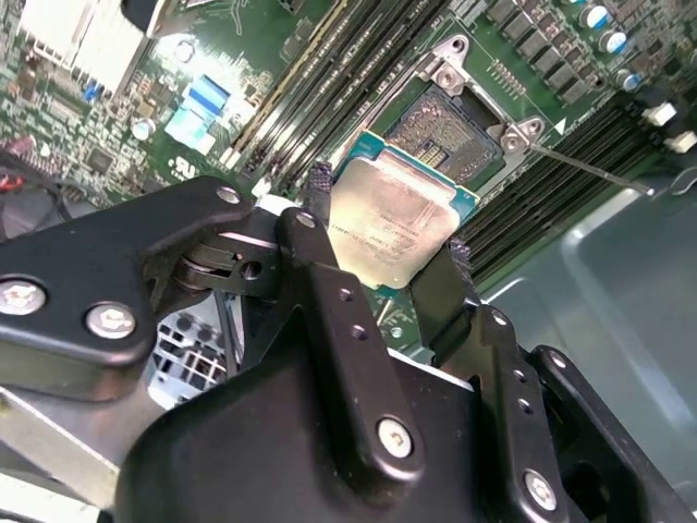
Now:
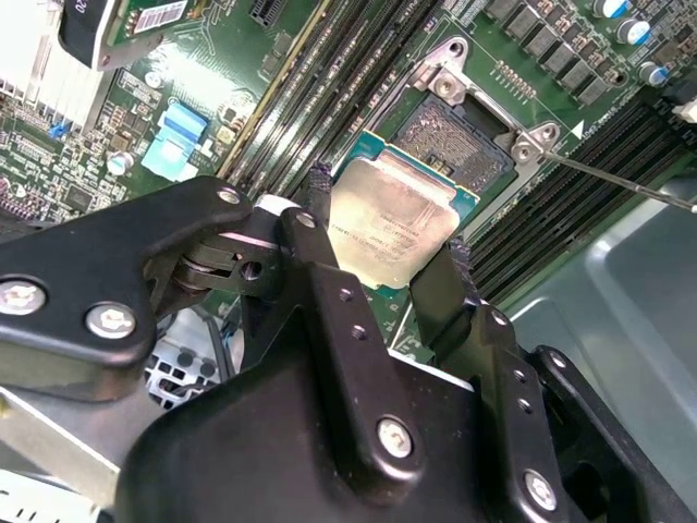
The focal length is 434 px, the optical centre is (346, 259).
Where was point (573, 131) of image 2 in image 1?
[556, 127]
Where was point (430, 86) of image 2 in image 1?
[433, 77]
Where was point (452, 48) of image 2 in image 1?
[454, 44]
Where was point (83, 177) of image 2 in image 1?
[106, 140]
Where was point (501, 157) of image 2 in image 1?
[492, 146]
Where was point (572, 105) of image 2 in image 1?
[556, 103]
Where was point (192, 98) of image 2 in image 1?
[216, 73]
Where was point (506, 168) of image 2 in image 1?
[496, 156]
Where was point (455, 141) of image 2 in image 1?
[452, 128]
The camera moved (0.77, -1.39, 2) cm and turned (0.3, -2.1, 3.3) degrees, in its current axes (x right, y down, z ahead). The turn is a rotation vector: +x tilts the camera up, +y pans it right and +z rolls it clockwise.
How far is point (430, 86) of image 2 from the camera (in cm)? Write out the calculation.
Same point in image 1: (433, 77)
Lens distortion: small
With the camera's turn undone = (433, 77) rotated by (-0.3, 2.1, -3.3) degrees = (439, 73)
Disparity in y = 73 - 86 = -13 px
Pixels from centre = 73 - 259 = -186 px
Depth = (focal length × move down - pixels from centre × move ahead) / disparity = (434 × (-1.39) - (-186) × 2) / (-13) = (-603.26 - (-372)) / (-13) = -231.26 / (-13) = 17.8 cm
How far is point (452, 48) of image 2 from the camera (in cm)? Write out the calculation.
Same point in image 1: (454, 44)
Lens distortion: small
With the camera's turn undone = (454, 44) rotated by (-0.3, 2.1, -3.3) degrees = (458, 38)
Disparity in y = 38 - 48 = -10 px
Pixels from centre = 38 - 259 = -221 px
Depth = (focal length × move down - pixels from centre × move ahead) / disparity = (434 × (-1.39) - (-221) × 2) / (-10) = (-603.26 - (-442)) / (-10) = -161.26 / (-10) = 16.1 cm
